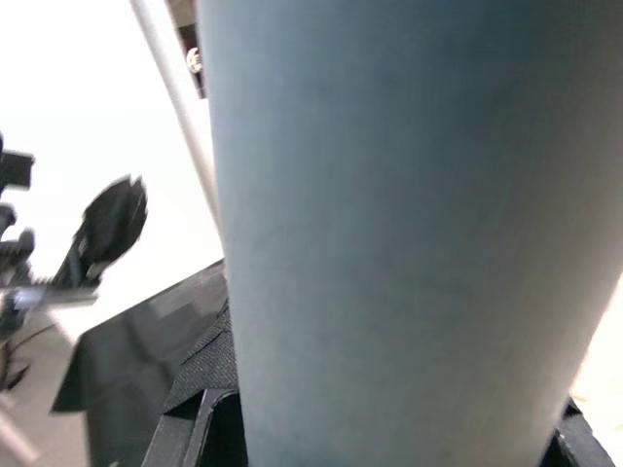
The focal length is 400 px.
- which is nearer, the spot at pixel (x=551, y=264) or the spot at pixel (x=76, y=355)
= spot at pixel (x=551, y=264)
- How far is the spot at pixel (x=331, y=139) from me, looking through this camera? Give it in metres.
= 0.040
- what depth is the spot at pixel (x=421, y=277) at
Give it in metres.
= 0.043
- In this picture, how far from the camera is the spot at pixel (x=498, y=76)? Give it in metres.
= 0.035
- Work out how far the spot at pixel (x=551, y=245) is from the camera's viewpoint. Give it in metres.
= 0.042
